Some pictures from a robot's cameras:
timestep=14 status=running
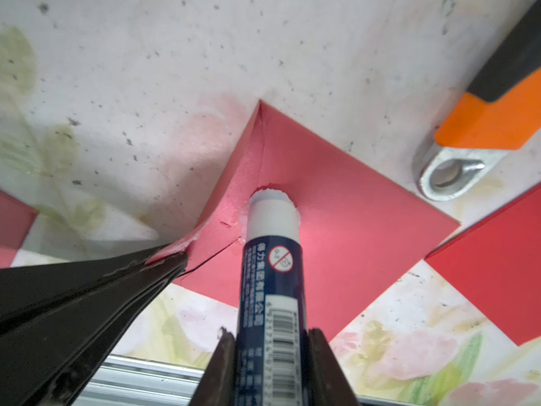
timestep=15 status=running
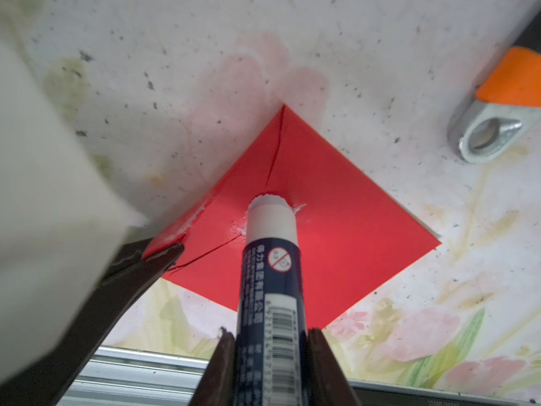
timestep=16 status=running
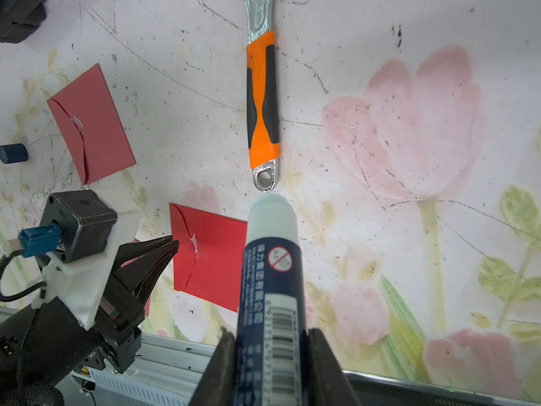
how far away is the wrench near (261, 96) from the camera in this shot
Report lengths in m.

0.216

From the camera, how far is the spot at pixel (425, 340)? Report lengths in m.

0.239

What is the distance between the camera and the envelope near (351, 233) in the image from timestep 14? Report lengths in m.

0.136

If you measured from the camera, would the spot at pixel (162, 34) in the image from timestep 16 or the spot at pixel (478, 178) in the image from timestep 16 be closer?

spot at pixel (478, 178) in the image from timestep 16

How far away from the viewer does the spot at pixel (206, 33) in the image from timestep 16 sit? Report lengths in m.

0.234

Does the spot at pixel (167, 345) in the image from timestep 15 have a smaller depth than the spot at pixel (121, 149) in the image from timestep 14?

no

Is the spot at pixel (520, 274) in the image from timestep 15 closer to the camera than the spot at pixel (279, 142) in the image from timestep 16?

yes

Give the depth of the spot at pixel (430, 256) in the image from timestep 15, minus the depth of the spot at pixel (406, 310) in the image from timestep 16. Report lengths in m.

-0.083

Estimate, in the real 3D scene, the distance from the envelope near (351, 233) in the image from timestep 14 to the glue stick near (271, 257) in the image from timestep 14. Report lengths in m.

0.054

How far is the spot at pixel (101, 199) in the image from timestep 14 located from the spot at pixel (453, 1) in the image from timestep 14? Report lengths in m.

0.158

